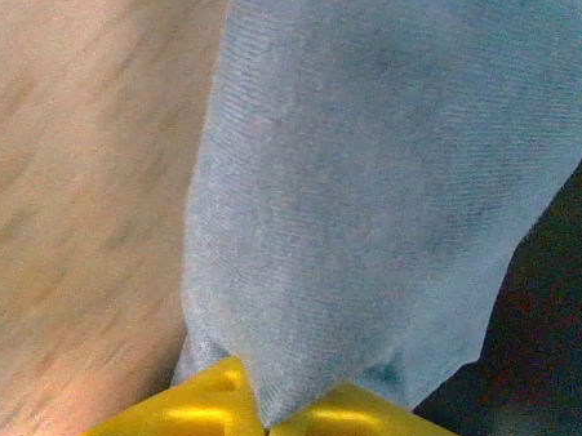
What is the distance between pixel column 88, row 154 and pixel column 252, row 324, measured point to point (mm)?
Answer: 36 millimetres.
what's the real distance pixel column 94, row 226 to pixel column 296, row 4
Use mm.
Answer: 44 millimetres.
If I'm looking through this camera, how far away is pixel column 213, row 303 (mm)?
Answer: 85 millimetres.
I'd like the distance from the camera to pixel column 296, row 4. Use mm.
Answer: 68 millimetres.
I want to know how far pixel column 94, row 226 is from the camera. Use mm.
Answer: 75 millimetres.
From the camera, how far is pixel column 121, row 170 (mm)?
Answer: 73 millimetres.
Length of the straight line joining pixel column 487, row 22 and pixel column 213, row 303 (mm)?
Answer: 64 millimetres.
